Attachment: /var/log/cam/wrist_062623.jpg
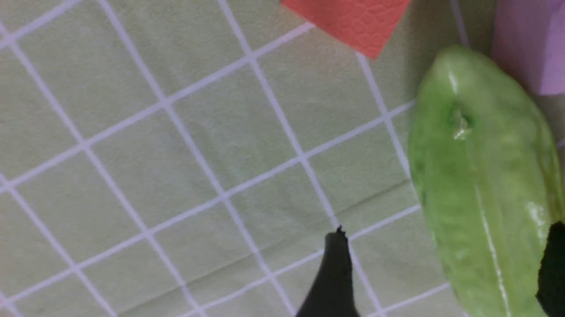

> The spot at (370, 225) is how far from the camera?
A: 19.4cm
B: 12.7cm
A: 19.4cm
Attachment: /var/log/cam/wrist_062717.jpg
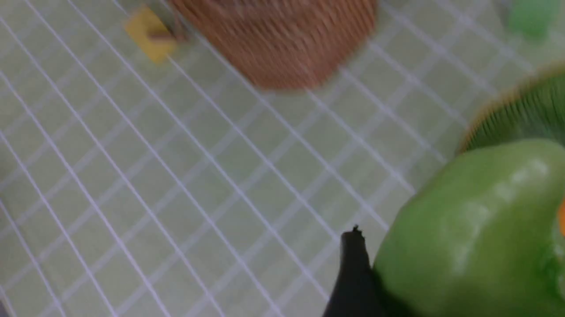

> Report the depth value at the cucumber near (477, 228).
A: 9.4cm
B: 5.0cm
A: 9.4cm
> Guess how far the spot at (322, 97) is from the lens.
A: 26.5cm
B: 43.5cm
B: 43.5cm
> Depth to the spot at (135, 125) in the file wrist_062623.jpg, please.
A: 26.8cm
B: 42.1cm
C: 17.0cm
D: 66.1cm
C: 17.0cm
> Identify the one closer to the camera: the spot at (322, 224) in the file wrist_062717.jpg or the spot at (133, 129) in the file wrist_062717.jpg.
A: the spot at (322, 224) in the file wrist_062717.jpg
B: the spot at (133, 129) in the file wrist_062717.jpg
A: the spot at (322, 224) in the file wrist_062717.jpg
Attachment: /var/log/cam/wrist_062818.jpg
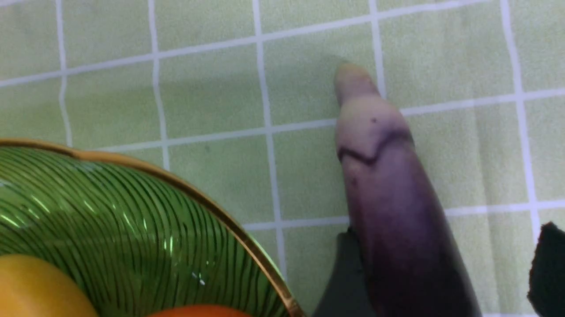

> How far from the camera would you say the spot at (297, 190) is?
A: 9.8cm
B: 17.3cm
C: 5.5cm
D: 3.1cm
B: 17.3cm
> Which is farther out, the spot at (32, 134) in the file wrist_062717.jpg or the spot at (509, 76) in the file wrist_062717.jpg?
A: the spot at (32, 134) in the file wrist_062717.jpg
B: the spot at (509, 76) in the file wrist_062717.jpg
A: the spot at (32, 134) in the file wrist_062717.jpg
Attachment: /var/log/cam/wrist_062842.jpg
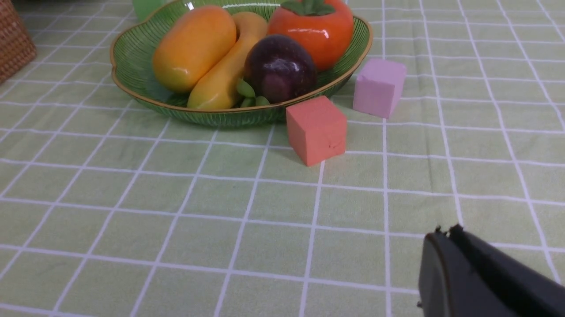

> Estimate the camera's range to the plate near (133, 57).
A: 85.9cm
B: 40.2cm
B: 40.2cm
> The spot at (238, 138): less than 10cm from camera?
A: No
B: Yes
A: No
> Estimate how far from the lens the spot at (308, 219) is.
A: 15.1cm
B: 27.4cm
B: 27.4cm
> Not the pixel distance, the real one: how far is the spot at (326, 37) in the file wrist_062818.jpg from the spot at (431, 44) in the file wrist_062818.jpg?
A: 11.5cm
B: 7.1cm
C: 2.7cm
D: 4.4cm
D: 4.4cm
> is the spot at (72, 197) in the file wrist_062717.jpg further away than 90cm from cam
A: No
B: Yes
A: No
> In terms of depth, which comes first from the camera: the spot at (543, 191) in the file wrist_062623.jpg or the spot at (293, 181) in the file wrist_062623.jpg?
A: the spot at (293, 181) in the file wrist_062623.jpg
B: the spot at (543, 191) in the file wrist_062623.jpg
B: the spot at (543, 191) in the file wrist_062623.jpg
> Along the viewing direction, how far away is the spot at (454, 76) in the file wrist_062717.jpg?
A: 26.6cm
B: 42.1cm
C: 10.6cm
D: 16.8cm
B: 42.1cm
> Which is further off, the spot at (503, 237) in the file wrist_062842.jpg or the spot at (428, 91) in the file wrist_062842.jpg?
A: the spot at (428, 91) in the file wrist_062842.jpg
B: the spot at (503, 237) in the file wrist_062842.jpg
A: the spot at (428, 91) in the file wrist_062842.jpg
